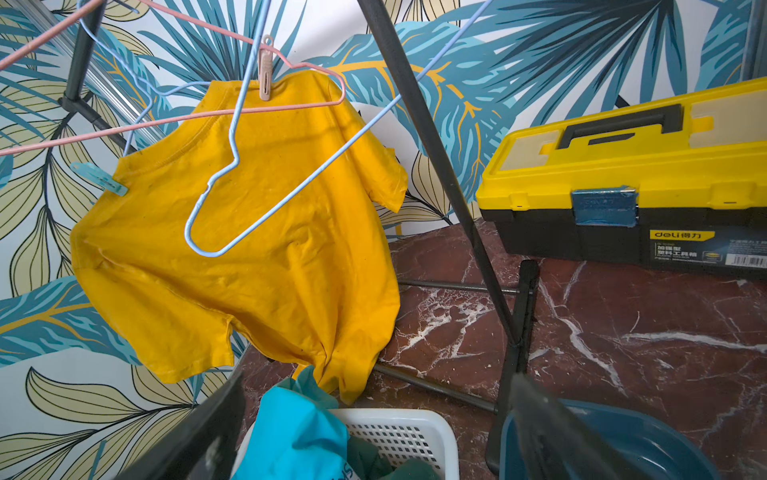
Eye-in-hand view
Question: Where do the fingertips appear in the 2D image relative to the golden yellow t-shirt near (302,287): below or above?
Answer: below

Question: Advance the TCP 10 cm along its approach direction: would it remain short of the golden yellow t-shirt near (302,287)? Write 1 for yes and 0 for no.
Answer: 1

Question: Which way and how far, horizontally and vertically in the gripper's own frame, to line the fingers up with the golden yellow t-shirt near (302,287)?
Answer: 5.8 in to the left and 8.8 in down

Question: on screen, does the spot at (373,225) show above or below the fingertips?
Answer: above

